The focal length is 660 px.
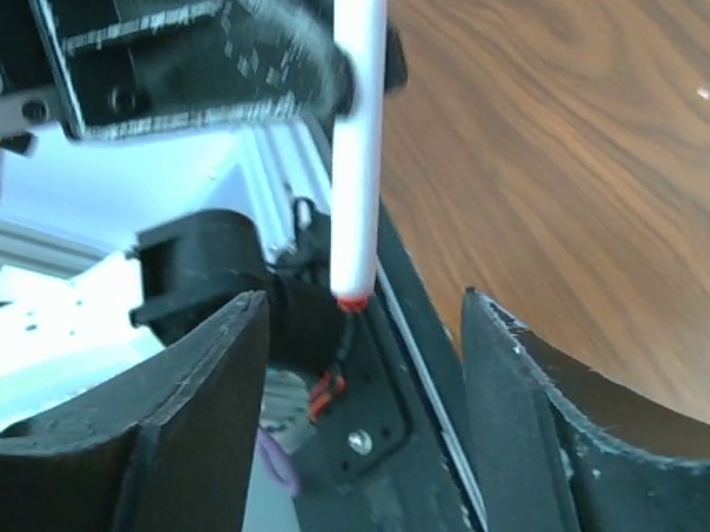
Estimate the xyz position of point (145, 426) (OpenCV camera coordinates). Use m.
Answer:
(-0.023, 0.018, 0.074)

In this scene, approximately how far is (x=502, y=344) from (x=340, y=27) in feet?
0.20

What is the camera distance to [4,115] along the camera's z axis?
15.7cm

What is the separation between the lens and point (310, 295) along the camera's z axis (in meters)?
0.43

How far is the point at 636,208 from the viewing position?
33.3 cm

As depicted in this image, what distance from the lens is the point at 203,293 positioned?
1.162 feet

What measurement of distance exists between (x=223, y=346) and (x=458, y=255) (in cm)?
32.1

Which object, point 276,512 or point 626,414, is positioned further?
point 276,512

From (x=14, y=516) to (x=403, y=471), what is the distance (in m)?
0.37

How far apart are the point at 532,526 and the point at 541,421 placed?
0.01 meters

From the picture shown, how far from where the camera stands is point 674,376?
299 millimetres

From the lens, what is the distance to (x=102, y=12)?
154 millimetres

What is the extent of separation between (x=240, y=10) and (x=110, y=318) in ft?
0.88

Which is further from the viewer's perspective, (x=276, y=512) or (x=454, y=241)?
(x=276, y=512)

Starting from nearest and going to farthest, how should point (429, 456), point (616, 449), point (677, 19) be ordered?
point (616, 449)
point (677, 19)
point (429, 456)

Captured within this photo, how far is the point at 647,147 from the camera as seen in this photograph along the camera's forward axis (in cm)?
33.6

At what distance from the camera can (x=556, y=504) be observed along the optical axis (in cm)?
7.2

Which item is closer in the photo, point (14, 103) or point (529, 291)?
point (14, 103)

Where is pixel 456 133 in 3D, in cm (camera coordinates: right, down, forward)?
(7.0, -9.1, 44.3)

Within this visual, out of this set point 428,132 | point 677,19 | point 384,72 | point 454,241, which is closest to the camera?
point 384,72

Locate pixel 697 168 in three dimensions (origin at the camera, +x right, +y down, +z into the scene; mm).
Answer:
(168, -48, 313)

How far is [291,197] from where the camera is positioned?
57.3 cm
